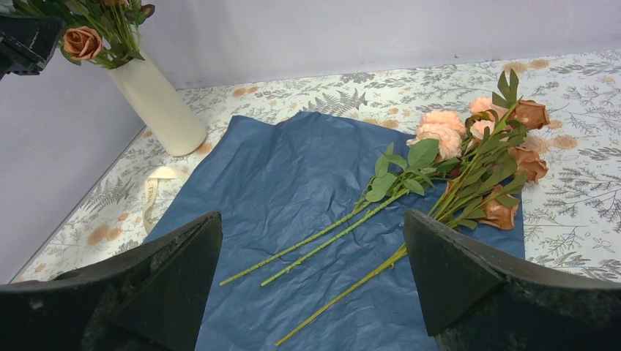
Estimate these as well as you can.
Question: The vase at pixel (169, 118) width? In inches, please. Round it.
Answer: 3 in

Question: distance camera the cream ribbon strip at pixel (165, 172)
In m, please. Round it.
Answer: 0.66 m

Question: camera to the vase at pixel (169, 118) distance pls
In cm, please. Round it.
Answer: 63 cm

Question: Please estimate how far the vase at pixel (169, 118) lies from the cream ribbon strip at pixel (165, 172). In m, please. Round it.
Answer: 0.11 m

